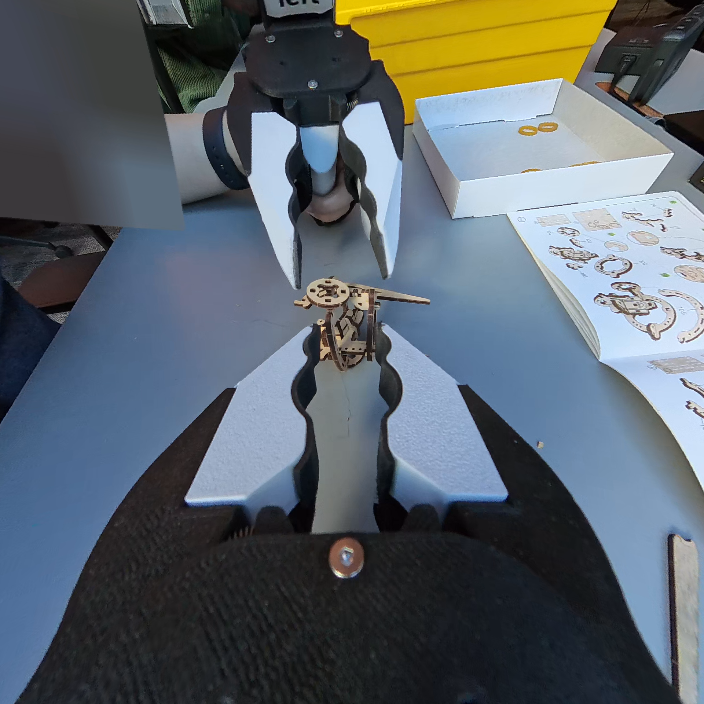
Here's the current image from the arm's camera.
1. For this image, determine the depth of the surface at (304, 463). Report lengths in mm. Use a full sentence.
From the lens, the surface at (304, 463) is about 71 mm away.
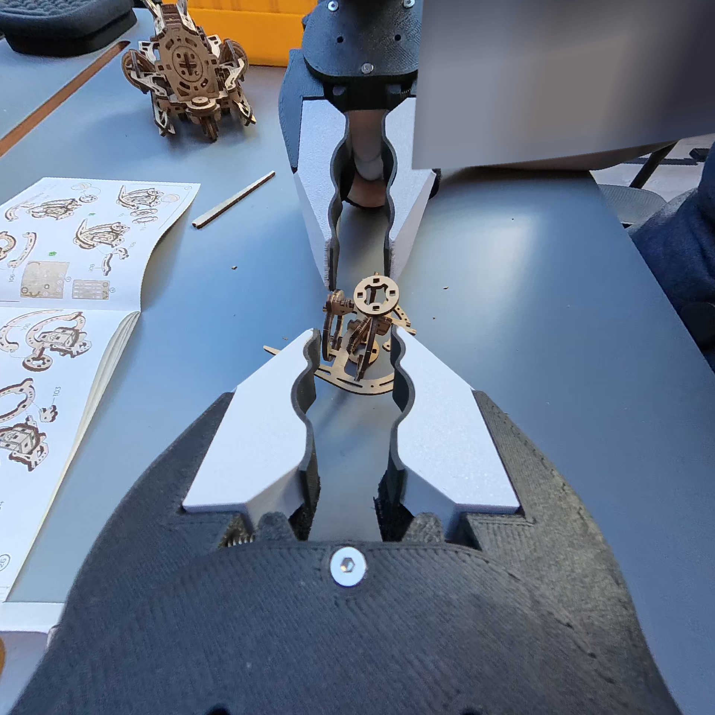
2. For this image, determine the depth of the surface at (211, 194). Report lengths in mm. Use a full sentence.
From the lens, the surface at (211, 194) is about 270 mm away.
